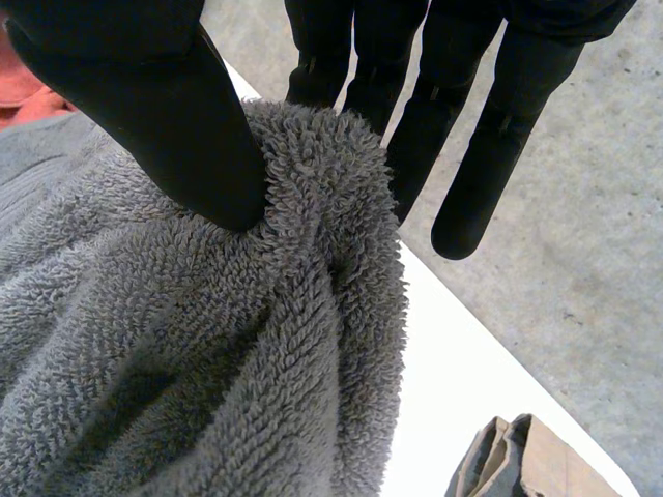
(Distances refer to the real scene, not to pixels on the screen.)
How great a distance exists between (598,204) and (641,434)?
1.072 ft

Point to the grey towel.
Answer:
(207, 343)

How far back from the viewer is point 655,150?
51.7 centimetres

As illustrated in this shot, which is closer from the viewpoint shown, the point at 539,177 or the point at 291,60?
the point at 539,177

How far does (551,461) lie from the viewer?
0.999ft

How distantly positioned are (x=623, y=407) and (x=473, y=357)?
0.23m

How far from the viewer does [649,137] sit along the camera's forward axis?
0.52 meters

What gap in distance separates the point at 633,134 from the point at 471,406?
1.343 feet

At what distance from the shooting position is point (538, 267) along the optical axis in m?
0.61

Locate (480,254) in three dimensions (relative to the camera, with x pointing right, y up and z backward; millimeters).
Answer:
(246, -15, -658)

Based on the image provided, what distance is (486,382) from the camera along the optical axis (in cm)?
53.6

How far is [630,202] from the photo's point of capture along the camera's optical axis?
538mm

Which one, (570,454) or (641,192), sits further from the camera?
(641,192)

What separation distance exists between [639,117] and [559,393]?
40.7 cm

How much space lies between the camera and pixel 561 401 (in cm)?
61.8

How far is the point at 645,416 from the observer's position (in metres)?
0.56

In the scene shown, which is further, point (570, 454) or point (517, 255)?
point (517, 255)

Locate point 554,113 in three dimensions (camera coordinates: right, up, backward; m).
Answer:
(0.322, 0.187, -0.574)
